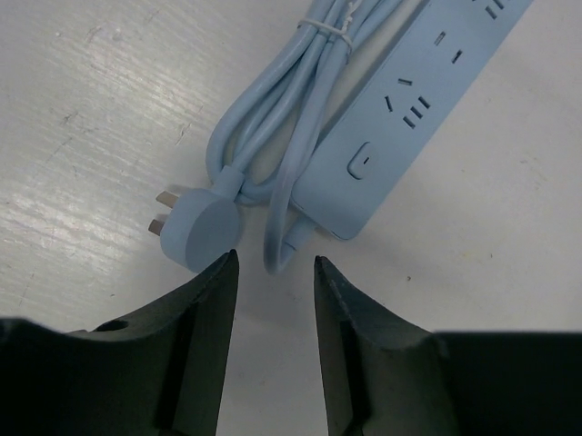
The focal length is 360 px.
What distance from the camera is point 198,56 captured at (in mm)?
170

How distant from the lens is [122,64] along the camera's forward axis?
0.162 m

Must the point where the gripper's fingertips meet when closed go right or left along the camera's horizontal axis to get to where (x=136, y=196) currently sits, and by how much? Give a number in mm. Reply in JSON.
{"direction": "left", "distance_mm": 69}

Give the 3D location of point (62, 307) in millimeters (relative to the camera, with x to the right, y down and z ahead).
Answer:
(-112, 43, 174)

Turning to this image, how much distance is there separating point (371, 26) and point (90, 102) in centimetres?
13.6

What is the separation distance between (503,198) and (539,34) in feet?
0.338

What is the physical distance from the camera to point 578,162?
0.807ft

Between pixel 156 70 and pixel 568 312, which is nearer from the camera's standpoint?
pixel 156 70

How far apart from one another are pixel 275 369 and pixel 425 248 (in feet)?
0.388

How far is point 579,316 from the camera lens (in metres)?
0.274

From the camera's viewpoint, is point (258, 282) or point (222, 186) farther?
point (258, 282)

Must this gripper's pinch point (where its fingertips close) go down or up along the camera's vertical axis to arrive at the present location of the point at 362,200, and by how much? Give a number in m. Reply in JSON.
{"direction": "up", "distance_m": 0.027}

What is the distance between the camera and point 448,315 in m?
0.239

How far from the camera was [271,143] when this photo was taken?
0.181 meters

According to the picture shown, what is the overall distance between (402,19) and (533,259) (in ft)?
0.613

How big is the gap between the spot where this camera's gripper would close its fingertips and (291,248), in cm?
3.0

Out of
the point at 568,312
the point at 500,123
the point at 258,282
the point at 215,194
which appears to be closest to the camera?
the point at 215,194

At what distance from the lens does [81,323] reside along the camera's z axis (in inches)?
7.00

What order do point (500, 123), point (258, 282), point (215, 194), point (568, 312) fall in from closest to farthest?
point (215, 194), point (258, 282), point (500, 123), point (568, 312)

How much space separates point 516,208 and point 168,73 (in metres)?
0.231

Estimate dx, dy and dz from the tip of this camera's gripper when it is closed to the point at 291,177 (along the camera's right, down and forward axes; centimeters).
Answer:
(0.7, -3.7, 1.0)

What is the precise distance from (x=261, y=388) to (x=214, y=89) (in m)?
0.170

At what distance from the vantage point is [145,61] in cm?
16.4

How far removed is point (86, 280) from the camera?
0.573 feet

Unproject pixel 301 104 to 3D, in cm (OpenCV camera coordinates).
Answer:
(0.6, -5.5, 16.9)

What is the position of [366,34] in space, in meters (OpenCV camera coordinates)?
(0.037, -0.089, 0.170)

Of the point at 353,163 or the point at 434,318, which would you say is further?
the point at 434,318
